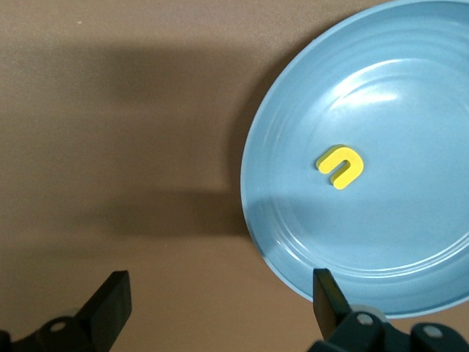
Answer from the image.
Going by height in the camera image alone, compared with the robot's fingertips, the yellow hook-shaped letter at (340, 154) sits higher.
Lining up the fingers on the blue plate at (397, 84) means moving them 10.2 cm right and 10.1 cm up.
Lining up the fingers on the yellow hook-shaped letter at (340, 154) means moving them 7.0 cm right and 6.0 cm up.
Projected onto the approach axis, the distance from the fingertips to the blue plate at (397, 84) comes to 2.9 cm.
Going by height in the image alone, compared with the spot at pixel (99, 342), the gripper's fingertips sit higher.
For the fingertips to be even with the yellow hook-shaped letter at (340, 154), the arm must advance 3.0 cm.
